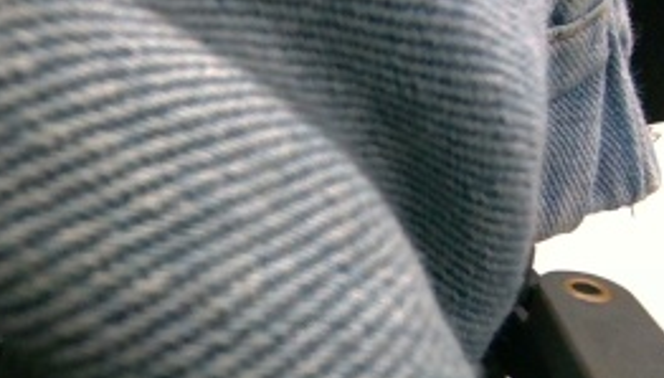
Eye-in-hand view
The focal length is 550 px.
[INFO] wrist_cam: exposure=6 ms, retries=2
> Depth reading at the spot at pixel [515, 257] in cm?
7.0 cm
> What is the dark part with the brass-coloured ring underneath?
The hanging denim edge
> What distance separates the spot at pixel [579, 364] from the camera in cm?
6.5 cm
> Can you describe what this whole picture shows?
Blue denim fabric fills most of the view, very close to the camera and partly blurred, with its diagonal weave showing. At the right, a stitched edge of denim hangs over a white surface. A dark gripper part with a brass-coloured ring is in the lower right corner.
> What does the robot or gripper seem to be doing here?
It seems to be handling a piece of denim clothing.
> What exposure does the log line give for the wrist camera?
The log line gives an exposure of 6 ms.
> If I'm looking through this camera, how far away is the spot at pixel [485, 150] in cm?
6.3 cm
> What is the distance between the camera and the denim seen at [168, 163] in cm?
4.3 cm
